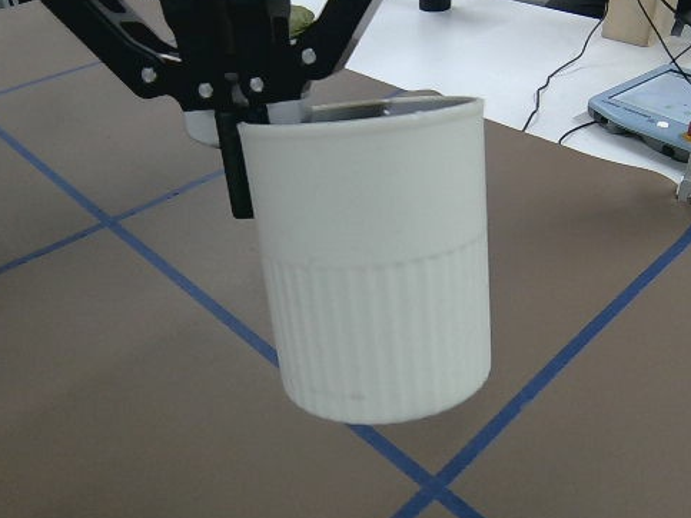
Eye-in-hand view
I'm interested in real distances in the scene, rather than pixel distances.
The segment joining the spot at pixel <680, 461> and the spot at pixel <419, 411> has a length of 22.8 centimetres.
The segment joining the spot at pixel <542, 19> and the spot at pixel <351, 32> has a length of 125.1 centimetres.
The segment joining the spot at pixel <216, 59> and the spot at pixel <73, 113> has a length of 67.2 centimetres.
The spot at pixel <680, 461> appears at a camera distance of 37.9 centimetres.
